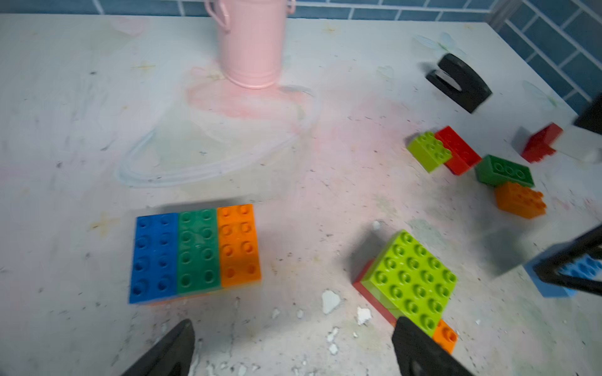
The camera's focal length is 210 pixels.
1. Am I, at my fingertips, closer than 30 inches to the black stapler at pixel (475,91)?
Yes
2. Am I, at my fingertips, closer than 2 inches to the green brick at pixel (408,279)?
No
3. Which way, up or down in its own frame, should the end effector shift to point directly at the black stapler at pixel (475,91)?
Up
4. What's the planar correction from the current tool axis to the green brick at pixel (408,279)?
4.0 inches to the right, then 2.2 inches down
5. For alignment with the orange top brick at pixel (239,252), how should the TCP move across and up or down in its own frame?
1.8 inches to the left, then 1.1 inches down
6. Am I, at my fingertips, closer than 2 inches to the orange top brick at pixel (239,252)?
No
